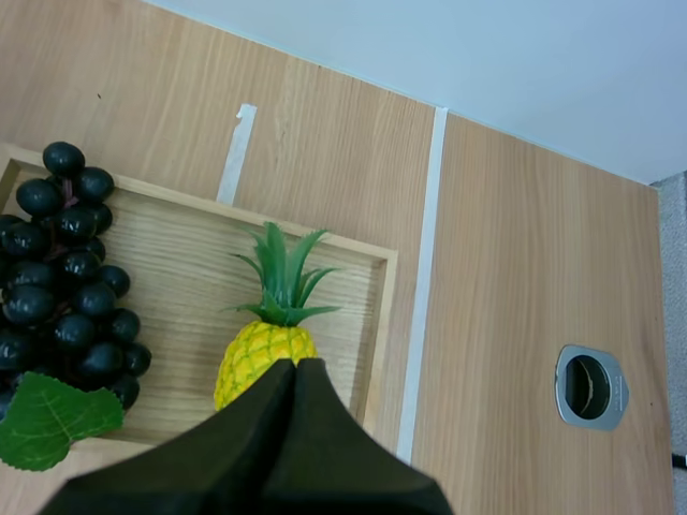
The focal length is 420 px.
I'd like the distance from the camera to the spot at pixel (560, 340). [centimetres] Digits only. 36.9
I'd like the distance from the camera to the pineapple at pixel (259, 358). [centimetres] Digits only. 22.7
I'd like the distance from the camera to the spot at pixel (428, 230). [centimetres] Digits only. 35.0
I'd like the distance from the camera to the spot at pixel (103, 398). [centimetres] Digits only. 20.8
I'd like the distance from the camera to the spot at pixel (280, 19). [centimetres] Digits only. 31.4
I'd like the distance from the camera to the spot at pixel (325, 186). [centimetres] Digits only. 32.9
Which is further into the scene, the spot at pixel (667, 376) or the spot at pixel (47, 269)? spot at pixel (667, 376)
